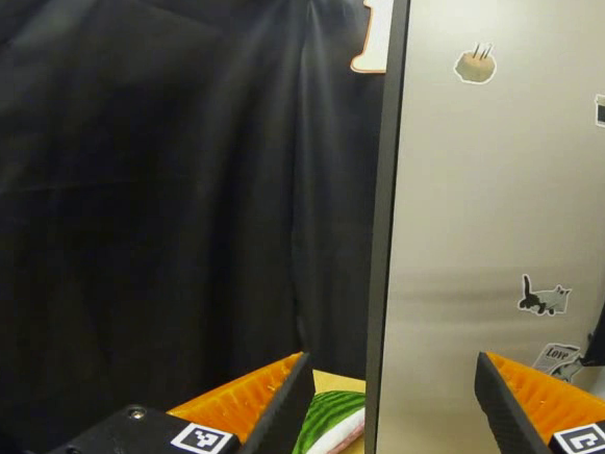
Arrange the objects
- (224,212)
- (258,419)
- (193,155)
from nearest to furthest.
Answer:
1. (258,419)
2. (193,155)
3. (224,212)

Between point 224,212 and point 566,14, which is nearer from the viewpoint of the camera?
point 566,14

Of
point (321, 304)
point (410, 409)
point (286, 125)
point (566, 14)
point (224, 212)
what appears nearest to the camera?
point (566, 14)

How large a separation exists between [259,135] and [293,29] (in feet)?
1.36

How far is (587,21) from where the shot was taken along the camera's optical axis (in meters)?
0.16

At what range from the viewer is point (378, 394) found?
347mm

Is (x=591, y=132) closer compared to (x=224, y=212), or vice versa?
(x=591, y=132)

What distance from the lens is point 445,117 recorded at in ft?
0.82

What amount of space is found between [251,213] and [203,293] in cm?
28.0

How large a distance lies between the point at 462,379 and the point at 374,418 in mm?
143

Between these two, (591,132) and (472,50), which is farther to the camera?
(472,50)

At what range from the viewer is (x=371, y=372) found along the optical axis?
0.34 meters

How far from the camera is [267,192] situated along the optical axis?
93.6cm

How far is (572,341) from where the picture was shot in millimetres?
230

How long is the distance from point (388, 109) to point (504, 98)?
4.10 inches

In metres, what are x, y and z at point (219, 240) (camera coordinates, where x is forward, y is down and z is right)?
(0.788, 0.036, -0.203)

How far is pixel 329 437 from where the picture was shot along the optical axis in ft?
1.59

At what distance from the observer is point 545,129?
212 millimetres

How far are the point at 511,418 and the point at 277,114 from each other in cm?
96.0

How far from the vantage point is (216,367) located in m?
0.78

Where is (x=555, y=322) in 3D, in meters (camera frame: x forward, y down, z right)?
(0.237, 0.110, 0.231)

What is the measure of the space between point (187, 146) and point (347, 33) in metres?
0.62

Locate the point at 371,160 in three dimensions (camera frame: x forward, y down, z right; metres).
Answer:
(0.887, -0.207, 0.185)
